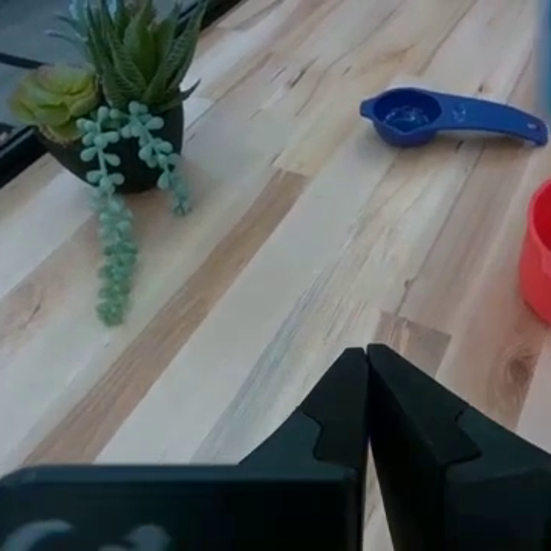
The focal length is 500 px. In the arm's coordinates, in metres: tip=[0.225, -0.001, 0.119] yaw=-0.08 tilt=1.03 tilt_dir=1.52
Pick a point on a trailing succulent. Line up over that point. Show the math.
Trailing succulent: at (95, 106)
Going straight down, the gripper lands at: (361, 523)
Gap right in the picture ≈ -0.157 m
Gap up in the picture ≈ 0.234 m
Picture right, in the arm's axes = (cos(yaw), sin(yaw)) = (cos(-0.08), sin(-0.08)) = (0.997, -0.080)
Picture up, in the arm's axes = (-sin(yaw), cos(yaw)) = (0.080, 0.997)
Move = gap right × picture right + gap up × picture up = -0.157 × (0.997, -0.080) + 0.234 × (0.080, 0.997) = (-0.138, 0.246) m
Target = tip + move = (0.225, -0.001) + (-0.138, 0.246) = (0.087, 0.245) m
Distance to move = √((-0.138)² + 0.246²) = 0.282 m
Lined up before moving (within 0.02 m)? 0.282 ≥ 0.02, so no
